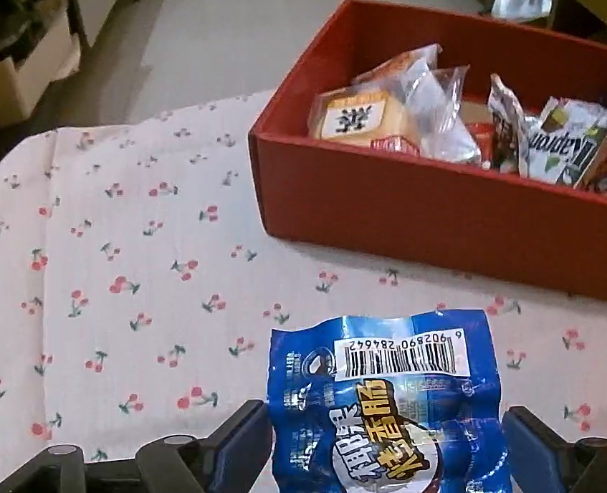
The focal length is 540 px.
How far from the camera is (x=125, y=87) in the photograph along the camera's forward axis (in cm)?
101.6

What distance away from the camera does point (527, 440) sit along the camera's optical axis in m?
0.113

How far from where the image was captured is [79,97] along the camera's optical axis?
3.306ft

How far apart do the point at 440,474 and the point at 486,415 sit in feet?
0.073

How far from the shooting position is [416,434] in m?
0.136

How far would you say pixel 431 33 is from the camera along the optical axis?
0.363 meters

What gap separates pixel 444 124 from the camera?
0.299m

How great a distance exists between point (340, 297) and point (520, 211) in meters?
0.099

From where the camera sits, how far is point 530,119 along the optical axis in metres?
0.300

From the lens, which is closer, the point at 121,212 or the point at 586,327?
the point at 586,327

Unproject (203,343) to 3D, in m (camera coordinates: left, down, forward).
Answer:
(0.049, 0.046, 0.256)

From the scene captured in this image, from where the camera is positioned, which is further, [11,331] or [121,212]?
[121,212]

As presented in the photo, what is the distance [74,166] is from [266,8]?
1053mm

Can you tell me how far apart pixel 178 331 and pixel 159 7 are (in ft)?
4.293

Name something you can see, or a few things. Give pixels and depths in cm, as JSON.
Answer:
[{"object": "red box", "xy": [500, 233], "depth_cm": 24.7}, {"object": "blue sausage packet", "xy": [393, 441], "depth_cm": 13.6}, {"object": "cherry-print tablecloth", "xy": [120, 269], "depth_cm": 29.2}]

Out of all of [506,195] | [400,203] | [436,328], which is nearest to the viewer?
[436,328]

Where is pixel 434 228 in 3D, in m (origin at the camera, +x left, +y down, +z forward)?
(-0.064, -0.009, 0.260)

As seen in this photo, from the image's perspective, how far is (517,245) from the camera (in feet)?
0.820
